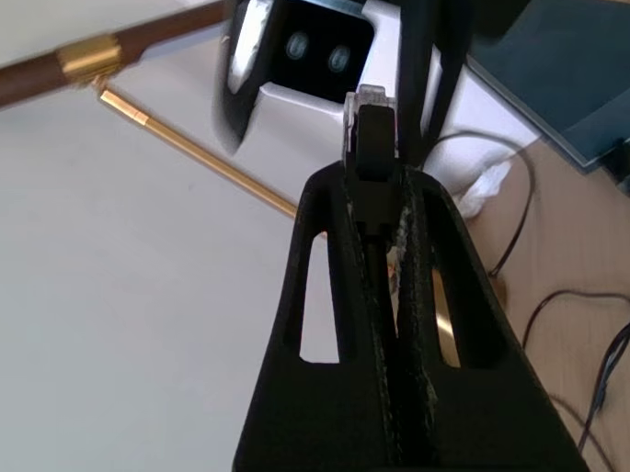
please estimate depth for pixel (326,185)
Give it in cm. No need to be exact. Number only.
12
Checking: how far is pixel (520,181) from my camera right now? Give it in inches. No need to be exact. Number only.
28
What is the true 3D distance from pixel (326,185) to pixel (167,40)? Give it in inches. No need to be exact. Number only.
19
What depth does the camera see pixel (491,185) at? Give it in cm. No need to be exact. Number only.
76
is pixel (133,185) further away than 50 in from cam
No.
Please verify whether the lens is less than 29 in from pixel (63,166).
Yes.
